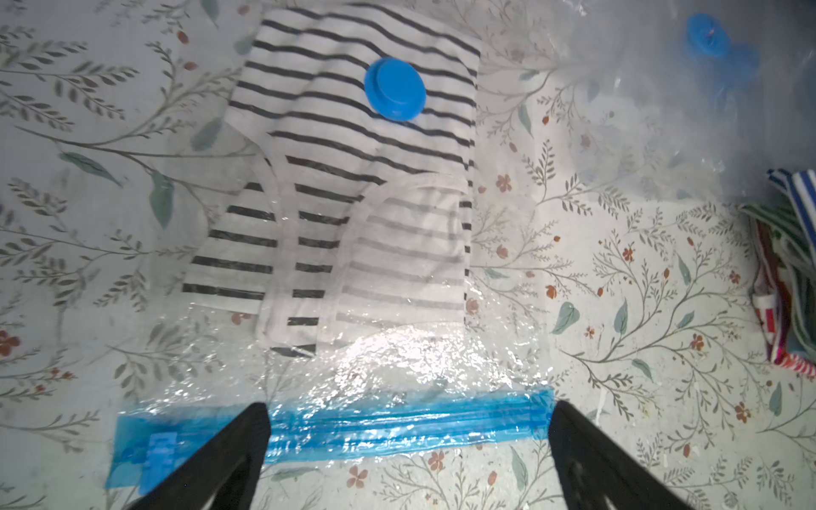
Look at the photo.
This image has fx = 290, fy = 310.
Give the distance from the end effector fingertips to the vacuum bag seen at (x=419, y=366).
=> 127 millimeters
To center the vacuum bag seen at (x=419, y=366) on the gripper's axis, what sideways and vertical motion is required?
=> right by 9 millimeters / down by 83 millimeters
